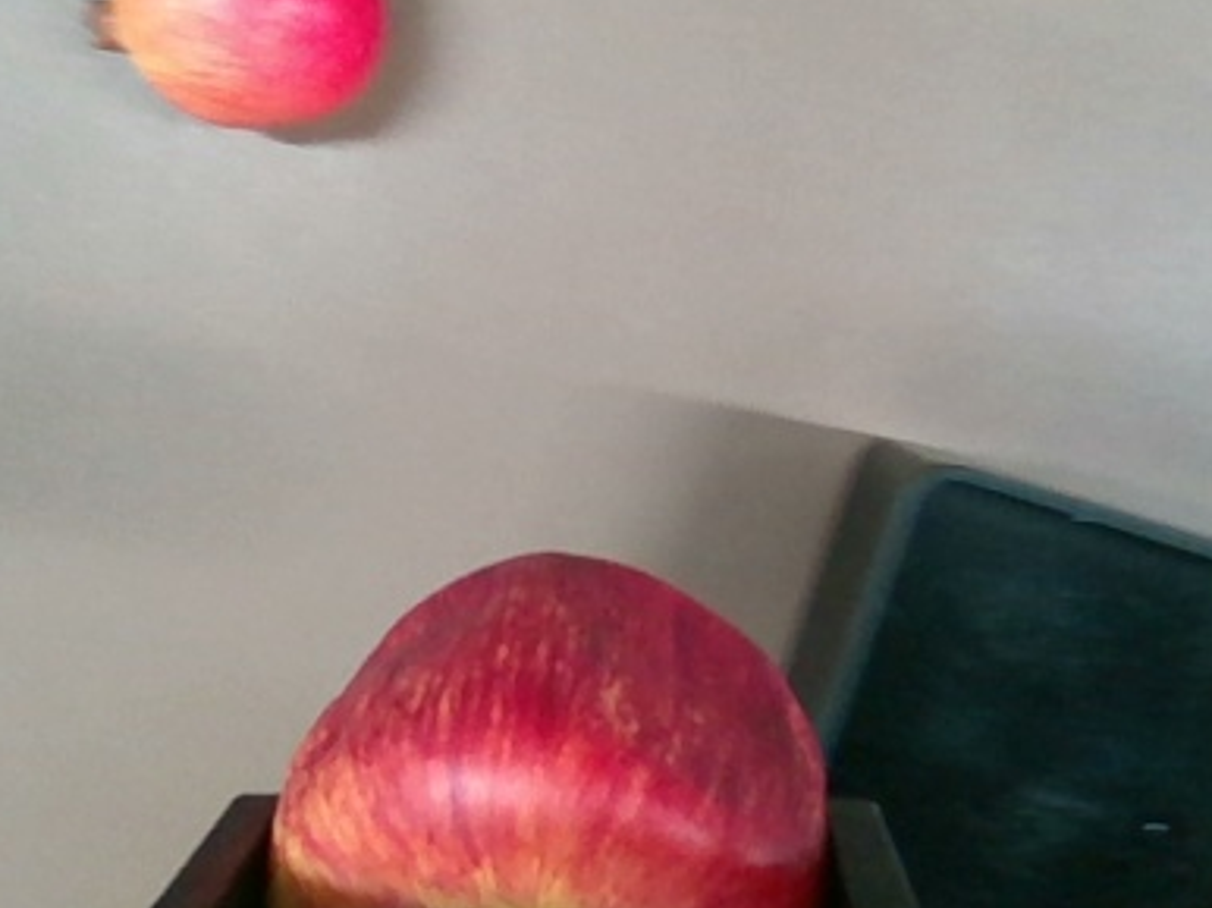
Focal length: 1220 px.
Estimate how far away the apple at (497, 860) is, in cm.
13.7
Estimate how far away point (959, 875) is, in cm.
45.0
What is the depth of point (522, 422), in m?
0.425
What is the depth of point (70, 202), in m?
0.413
